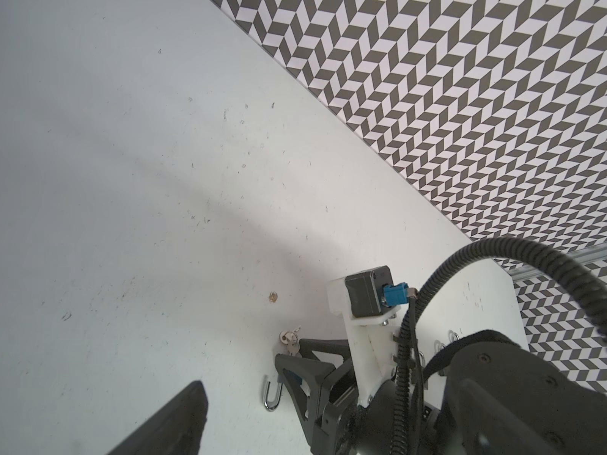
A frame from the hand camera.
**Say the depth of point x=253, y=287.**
28.3 cm

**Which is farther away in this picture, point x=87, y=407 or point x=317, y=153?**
point x=317, y=153

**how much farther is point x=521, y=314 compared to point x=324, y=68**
24.3 cm

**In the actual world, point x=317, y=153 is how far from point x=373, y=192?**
13.3 cm

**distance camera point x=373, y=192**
49.3 cm

